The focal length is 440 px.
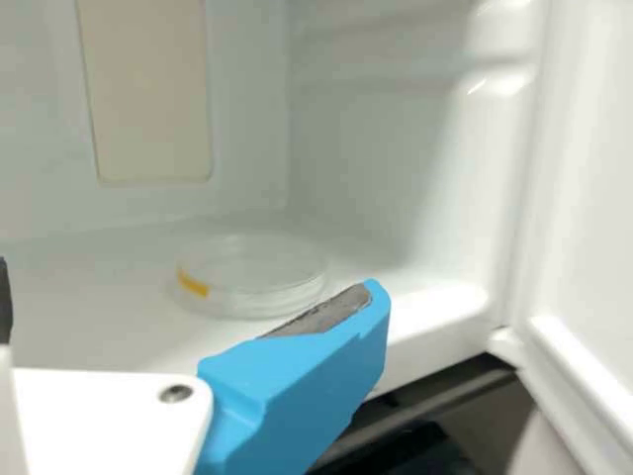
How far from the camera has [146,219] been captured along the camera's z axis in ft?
1.41

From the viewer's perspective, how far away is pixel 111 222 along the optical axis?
1.366ft

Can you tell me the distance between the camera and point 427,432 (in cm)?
26.5

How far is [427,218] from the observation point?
1.022ft

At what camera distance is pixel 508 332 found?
0.27 metres

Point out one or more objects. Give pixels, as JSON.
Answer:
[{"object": "petri dish", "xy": [258, 287]}]

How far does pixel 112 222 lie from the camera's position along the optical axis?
16.41 inches
